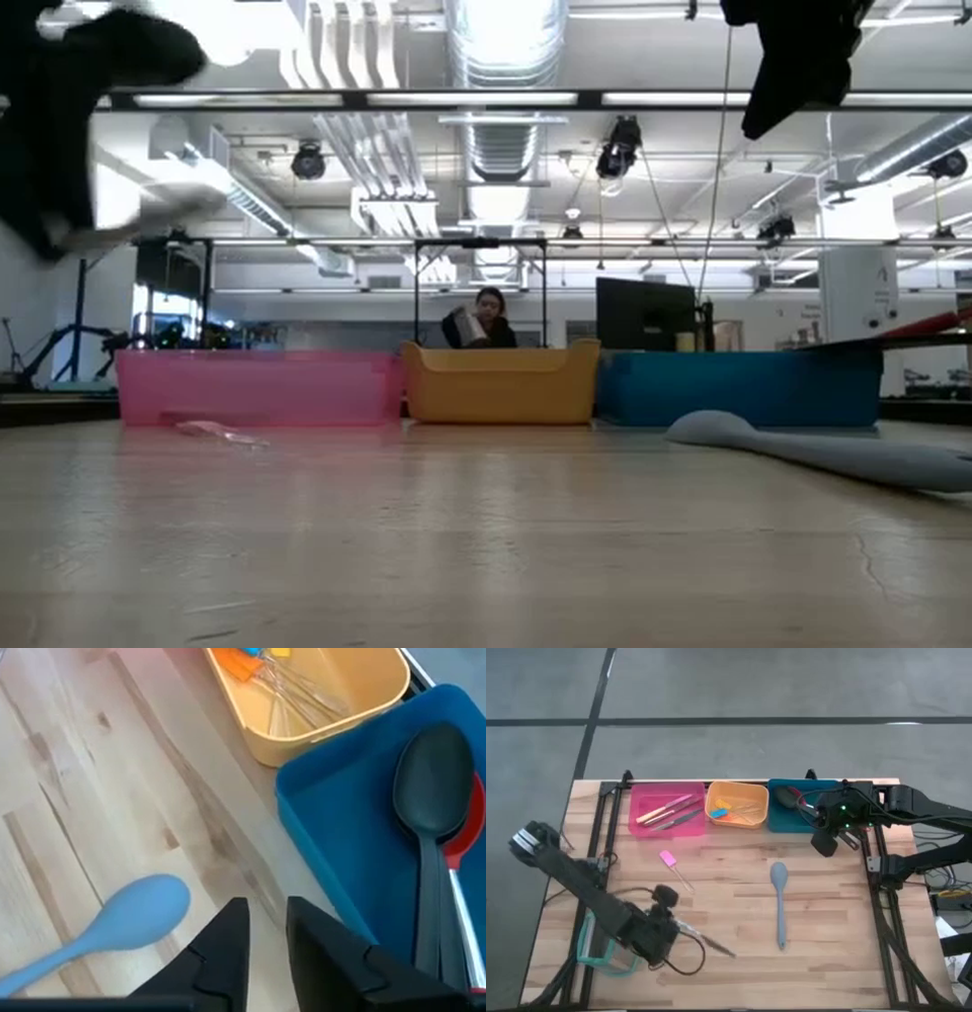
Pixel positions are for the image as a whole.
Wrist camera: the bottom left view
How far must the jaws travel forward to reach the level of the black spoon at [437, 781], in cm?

Estimated 24.0 centimetres.

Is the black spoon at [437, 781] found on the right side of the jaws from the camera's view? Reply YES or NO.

YES

